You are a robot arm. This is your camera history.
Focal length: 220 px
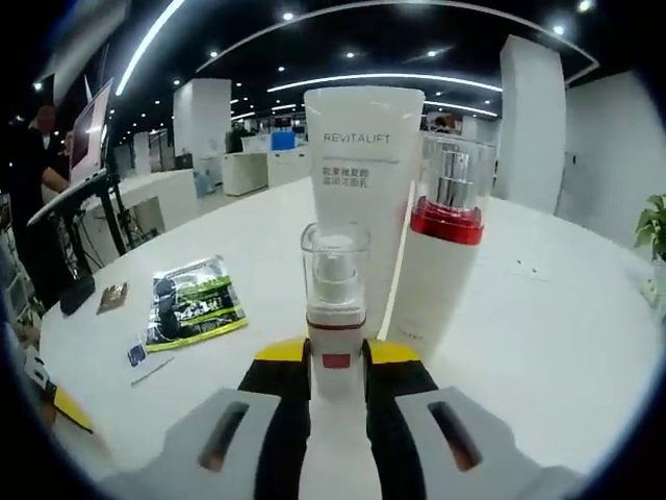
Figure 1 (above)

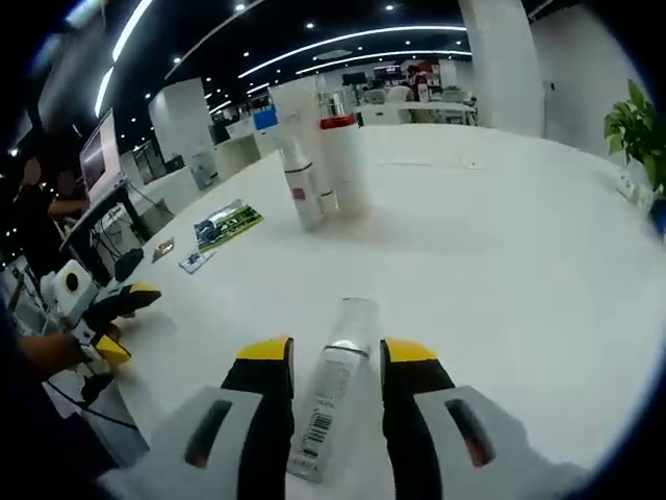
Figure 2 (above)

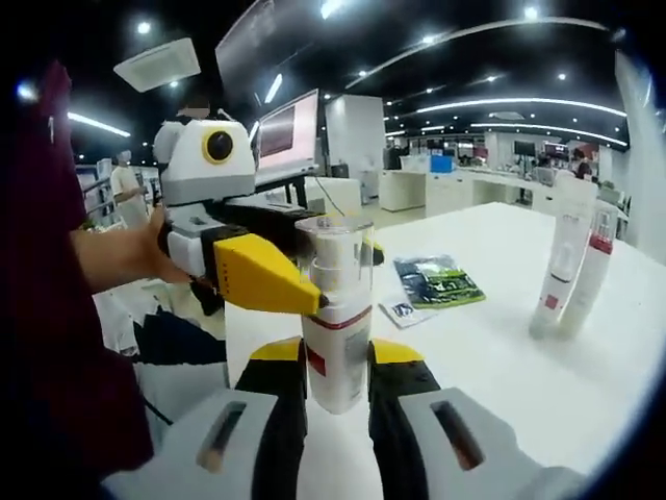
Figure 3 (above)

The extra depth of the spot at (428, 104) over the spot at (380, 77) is 875 mm.
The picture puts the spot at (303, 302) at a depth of 76 mm.
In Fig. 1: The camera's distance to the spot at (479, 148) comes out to 79 mm.
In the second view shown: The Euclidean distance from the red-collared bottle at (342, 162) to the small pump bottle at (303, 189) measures 55 mm.
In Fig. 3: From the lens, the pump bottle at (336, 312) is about 86 mm away.
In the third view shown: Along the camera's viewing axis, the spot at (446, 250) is 430 mm out.
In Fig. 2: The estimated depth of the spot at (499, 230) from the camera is 207 mm.
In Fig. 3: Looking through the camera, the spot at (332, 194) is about 1994 mm away.
